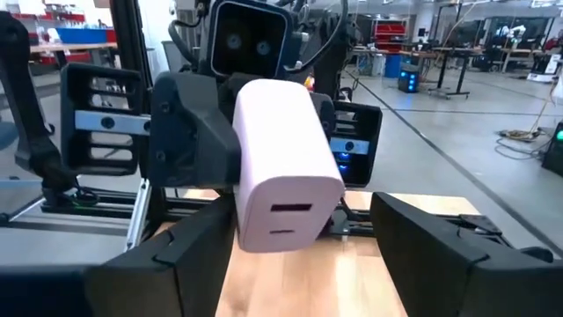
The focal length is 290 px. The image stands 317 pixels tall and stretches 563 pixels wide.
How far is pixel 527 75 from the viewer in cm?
533.3

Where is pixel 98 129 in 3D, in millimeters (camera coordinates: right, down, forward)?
(-94, -14, 147)

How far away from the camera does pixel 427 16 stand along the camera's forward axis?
548.6cm

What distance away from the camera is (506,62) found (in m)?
5.479

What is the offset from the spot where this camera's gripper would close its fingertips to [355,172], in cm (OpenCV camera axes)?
(4.3, -0.8, 9.5)

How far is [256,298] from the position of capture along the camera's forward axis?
1.516 feet

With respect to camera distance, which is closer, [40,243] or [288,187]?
[288,187]

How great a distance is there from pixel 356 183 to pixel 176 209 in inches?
21.80

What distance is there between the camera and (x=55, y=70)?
3.831 meters

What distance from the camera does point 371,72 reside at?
6.522m

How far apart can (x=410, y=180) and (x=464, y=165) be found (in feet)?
2.412

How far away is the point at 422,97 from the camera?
5585 millimetres

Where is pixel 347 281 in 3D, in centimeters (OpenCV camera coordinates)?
(11.8, 21.8, 49.8)

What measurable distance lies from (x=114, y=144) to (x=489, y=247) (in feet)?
0.571

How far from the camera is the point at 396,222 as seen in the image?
8.7 centimetres

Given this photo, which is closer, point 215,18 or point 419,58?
point 215,18

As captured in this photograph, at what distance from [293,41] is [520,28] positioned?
690.7 cm

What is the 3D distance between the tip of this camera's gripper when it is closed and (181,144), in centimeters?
7.4

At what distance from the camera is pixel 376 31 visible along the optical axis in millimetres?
5923

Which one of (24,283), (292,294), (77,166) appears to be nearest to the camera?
(24,283)

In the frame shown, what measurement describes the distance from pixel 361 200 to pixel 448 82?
6295 millimetres

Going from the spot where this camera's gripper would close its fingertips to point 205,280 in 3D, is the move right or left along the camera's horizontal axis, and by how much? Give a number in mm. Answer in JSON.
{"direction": "left", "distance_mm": 30}

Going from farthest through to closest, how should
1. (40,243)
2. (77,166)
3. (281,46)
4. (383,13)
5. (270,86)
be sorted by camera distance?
(383,13), (40,243), (281,46), (77,166), (270,86)

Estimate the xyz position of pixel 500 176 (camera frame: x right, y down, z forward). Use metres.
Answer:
(2.123, 0.190, 2.726)

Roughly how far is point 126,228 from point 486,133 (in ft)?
14.767

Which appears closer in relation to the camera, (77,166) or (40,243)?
(77,166)

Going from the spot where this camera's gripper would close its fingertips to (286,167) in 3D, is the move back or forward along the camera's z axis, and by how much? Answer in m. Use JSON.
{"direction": "back", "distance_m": 0.025}
